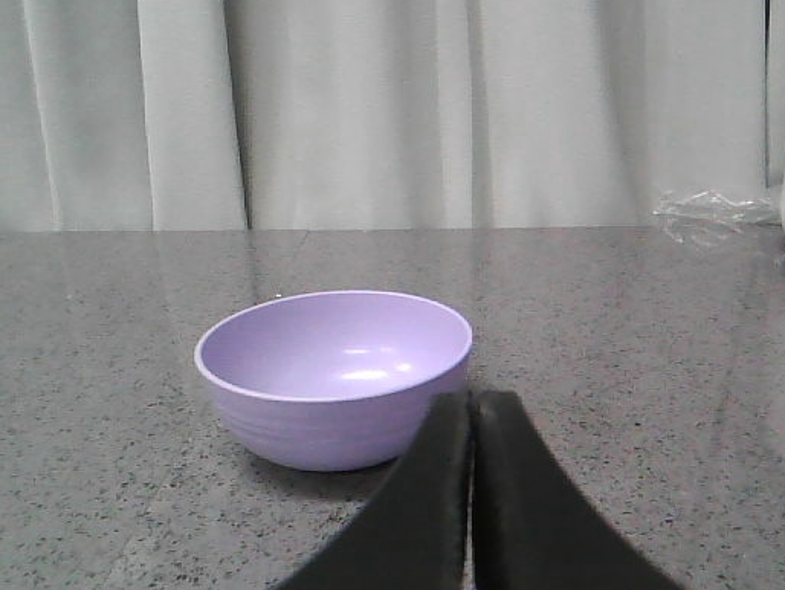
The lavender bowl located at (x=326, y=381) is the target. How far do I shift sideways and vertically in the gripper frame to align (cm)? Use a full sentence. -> The in-plane displacement from the gripper axis to the lavender bowl located at (x=326, y=381) amounts to 7.9 cm to the left and 14.1 cm down.
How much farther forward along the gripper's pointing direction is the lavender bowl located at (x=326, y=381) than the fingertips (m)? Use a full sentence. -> The gripper's remaining advance to be level with the lavender bowl located at (x=326, y=381) is 0.265 m.
